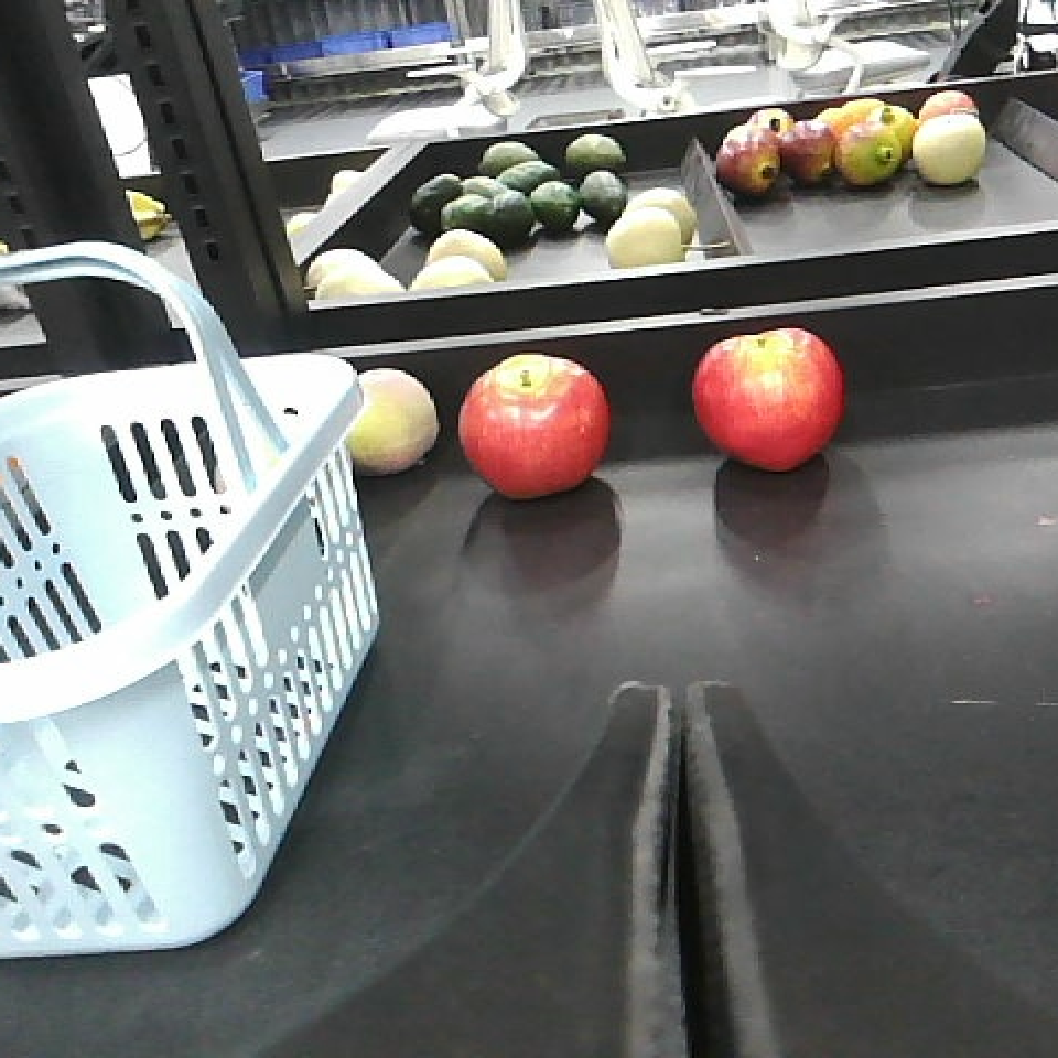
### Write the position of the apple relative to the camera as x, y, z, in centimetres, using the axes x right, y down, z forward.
(-8.7, -4.7, 68.5)

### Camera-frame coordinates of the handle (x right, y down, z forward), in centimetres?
(-21.1, -8.4, 38.9)

